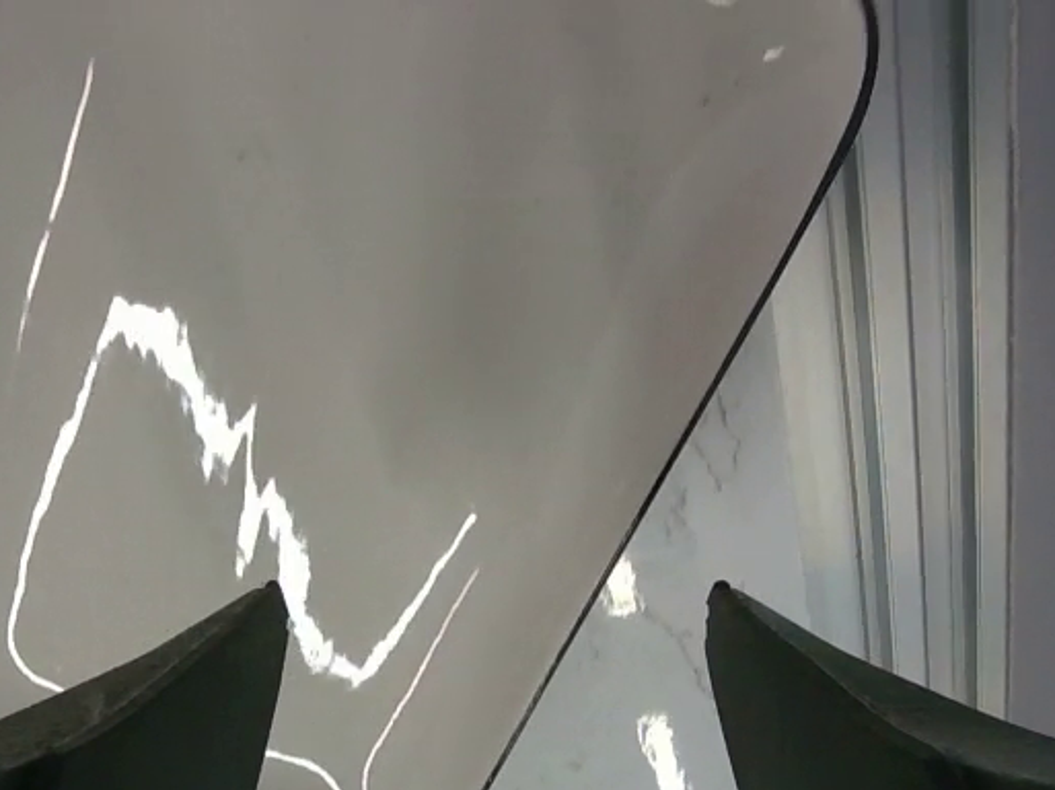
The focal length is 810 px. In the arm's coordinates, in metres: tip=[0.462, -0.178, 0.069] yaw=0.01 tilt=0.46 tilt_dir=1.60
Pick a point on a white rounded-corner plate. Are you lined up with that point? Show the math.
White rounded-corner plate: pixel (354, 303)
Going straight down, the gripper lands at: (497, 495)
Gap right in the picture ≈ -0.031 m
Gap up in the picture ≈ 0.046 m
Picture right, in the arm's axes = (cos(yaw), sin(yaw)) = (cos(0.01), sin(0.01)) = (1.000, 0.010)
Picture up, in the arm's axes = (-sin(yaw), cos(yaw)) = (-0.010, 1.000)
Move = gap right · picture right + gap up · picture up = -0.031 · (1.000, 0.010) + 0.046 · (-0.010, 1.000) = (-0.031, 0.046) m
Target = tip + move = (0.462, -0.178) + (-0.031, 0.046) = (0.431, -0.132) m
Length of the move = √((-0.031)² + 0.046²) = 0.055 m
Lined up (within 0.02 m)? 0.055 ≥ 0.02, so no
